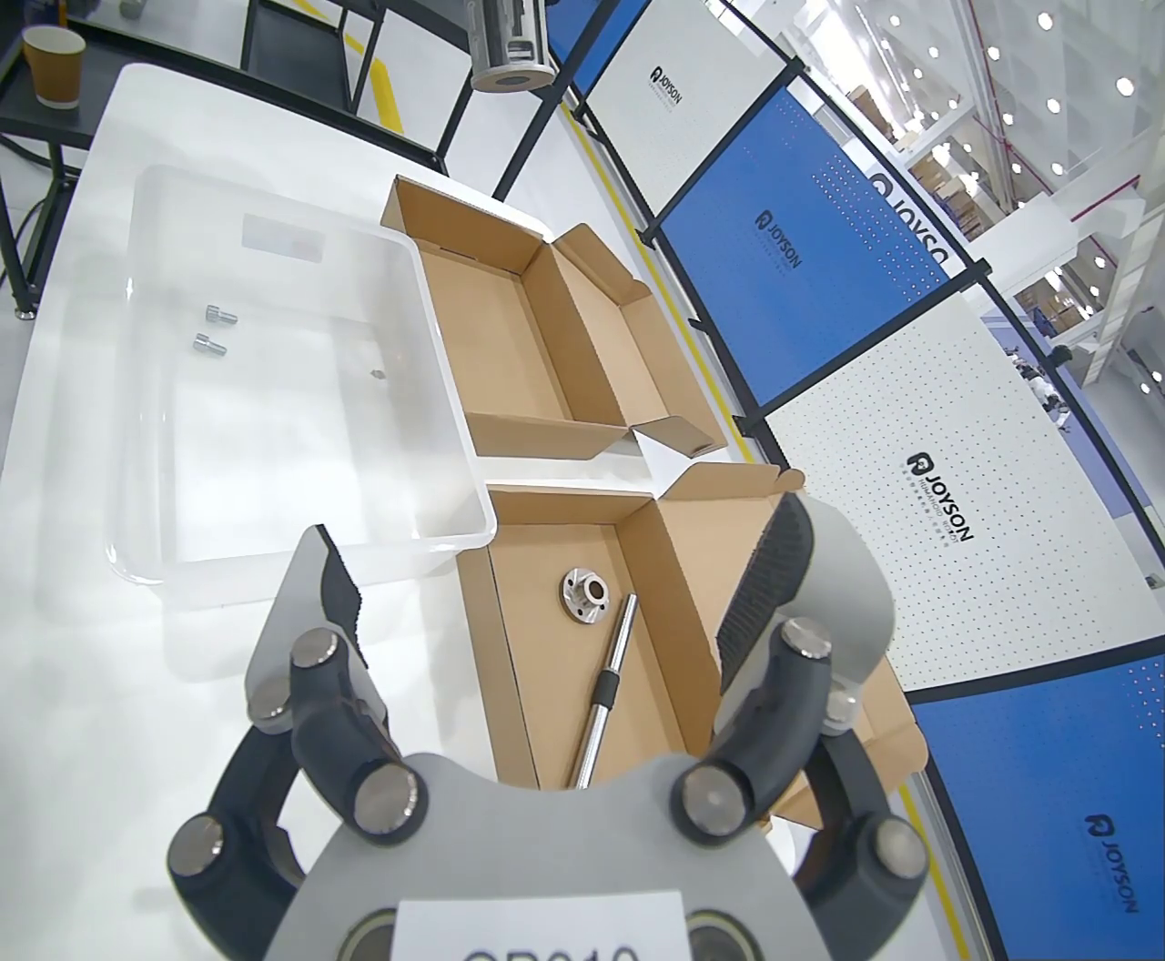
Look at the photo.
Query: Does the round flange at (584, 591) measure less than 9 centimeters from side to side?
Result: Yes
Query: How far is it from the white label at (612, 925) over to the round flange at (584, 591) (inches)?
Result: 14.6
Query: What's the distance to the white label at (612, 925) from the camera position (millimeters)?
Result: 47
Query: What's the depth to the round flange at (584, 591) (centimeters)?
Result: 41.2
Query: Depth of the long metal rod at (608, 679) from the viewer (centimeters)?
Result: 37.6
